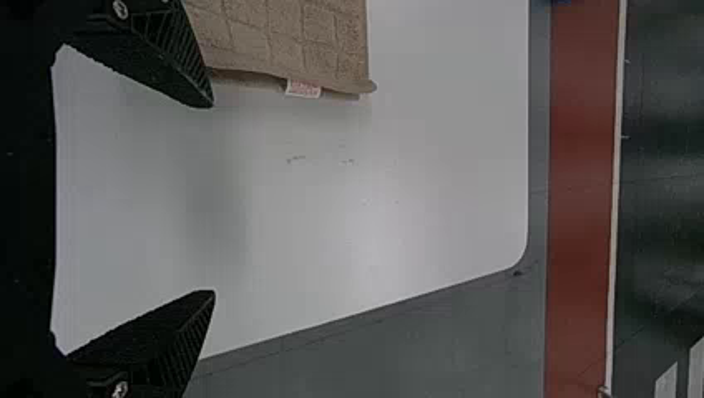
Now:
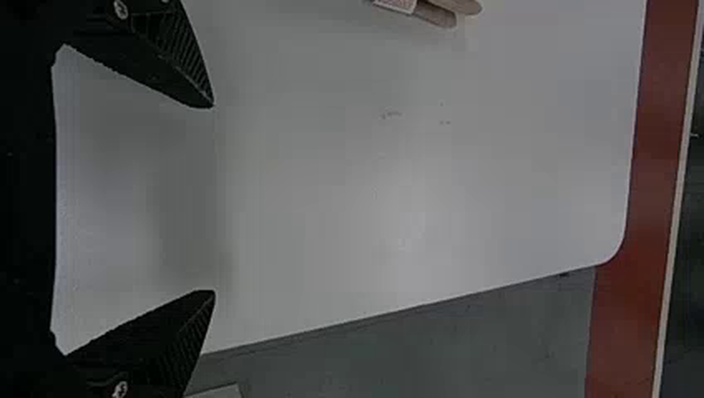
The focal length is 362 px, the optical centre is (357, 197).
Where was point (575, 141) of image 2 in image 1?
[473, 165]
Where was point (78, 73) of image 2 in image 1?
hidden
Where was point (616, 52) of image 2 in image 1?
[505, 86]
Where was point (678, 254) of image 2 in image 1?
[619, 245]
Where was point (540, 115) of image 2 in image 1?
[438, 145]
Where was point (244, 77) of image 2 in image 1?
[160, 139]
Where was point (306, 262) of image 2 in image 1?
[226, 290]
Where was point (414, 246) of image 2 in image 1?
[327, 267]
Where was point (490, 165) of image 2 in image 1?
[394, 192]
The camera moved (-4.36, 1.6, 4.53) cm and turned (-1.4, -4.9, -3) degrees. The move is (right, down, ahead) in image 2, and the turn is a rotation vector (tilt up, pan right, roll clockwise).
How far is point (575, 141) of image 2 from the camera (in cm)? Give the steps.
In image 1: (473, 165)
Lens distortion: small
With the camera's turn undone = (473, 165) rotated by (1.4, 4.9, 3) degrees = (510, 162)
Disparity in x = 510 − 575 = -65 px
Pixels from centre = 510 − 357 = 153 px
Depth = (focal length × move right − pixels from centre × move ahead) / disparity = (362 × (-4.36) − 153 × 4.53) / (-65) = (-1578.32 − 693.09) / (-65) = -2271.41 / (-65) = 34.9 cm
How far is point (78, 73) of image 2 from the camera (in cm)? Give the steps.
In image 1: hidden, so can't triangulate
Estimated depth ≈ 16.2 cm
